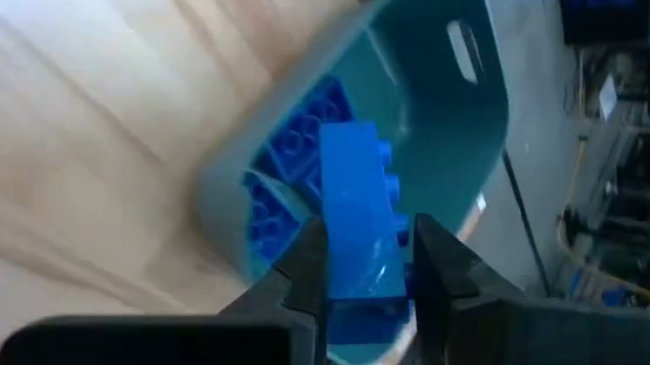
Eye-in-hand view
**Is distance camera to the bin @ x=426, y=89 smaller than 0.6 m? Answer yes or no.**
yes

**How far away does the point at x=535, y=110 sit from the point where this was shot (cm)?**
297.9 cm

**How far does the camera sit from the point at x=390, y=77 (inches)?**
11.3 in

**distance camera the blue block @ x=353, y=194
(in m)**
0.100 m

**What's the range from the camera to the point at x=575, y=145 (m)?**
3.911 m

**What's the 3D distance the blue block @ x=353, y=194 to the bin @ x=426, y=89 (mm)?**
215 mm

